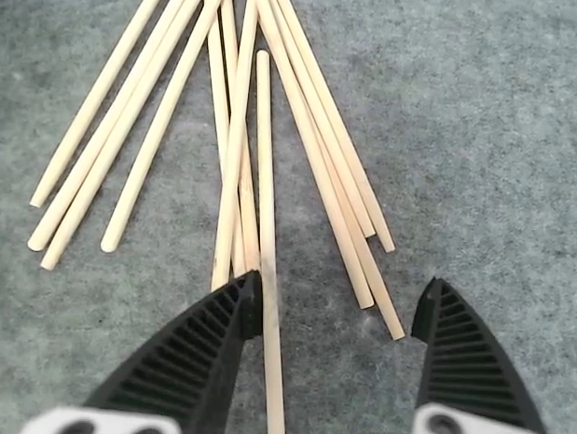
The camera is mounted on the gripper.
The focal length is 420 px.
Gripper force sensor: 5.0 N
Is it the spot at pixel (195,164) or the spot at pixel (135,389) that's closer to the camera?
spot at pixel (135,389)
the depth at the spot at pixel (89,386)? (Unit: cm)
14.6
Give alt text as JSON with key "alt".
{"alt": "Thin wooden sticks spread on a mottled grey surface, with two black ridged gripper fingers below"}
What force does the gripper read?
5.0 N
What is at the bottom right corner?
a black ridged gripper finger
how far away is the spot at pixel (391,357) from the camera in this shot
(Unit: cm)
15.6
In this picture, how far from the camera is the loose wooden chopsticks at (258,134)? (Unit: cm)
17.5
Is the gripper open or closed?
open
